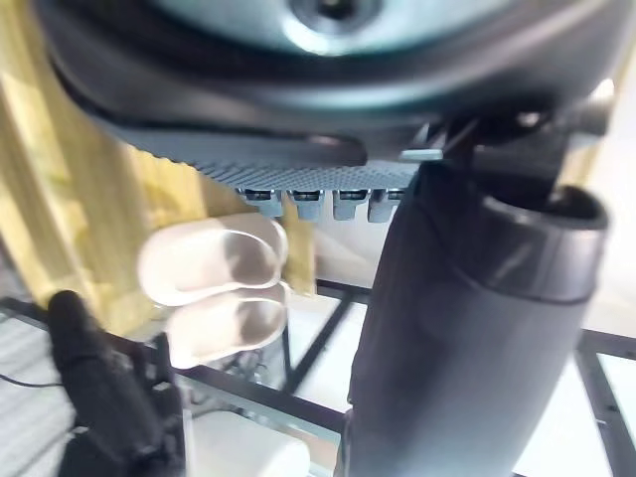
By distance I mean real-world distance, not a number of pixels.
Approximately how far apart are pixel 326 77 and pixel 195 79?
0.018 meters

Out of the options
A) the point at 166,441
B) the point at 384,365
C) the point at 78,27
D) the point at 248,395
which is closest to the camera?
the point at 78,27

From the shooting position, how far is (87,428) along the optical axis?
0.172m

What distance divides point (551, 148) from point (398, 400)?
5.1 cm

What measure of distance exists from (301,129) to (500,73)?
0.091 feet

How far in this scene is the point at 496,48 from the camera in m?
0.035

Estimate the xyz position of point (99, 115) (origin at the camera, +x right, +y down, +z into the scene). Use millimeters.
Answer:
(-38, -22, 49)

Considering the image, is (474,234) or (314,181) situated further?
(314,181)

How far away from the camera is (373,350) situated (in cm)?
6.4

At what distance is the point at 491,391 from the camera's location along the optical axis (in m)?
0.051

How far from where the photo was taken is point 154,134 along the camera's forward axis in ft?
0.163

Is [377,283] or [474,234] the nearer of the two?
[474,234]

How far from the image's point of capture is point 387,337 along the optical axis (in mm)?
60

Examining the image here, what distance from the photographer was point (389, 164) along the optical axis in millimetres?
55

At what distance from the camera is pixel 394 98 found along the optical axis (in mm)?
41

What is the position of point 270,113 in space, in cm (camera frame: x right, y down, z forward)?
(-0.9, -2.0, 4.4)

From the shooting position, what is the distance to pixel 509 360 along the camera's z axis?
0.048 metres

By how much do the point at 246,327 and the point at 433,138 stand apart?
18.06 inches

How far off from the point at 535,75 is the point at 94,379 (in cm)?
23.5

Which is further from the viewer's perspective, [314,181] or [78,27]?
[314,181]

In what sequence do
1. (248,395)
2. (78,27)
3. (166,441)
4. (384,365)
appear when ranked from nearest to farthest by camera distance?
1. (78,27)
2. (384,365)
3. (166,441)
4. (248,395)

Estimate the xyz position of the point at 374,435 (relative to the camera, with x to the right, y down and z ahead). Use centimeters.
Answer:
(1.0, 4.2, 6.8)
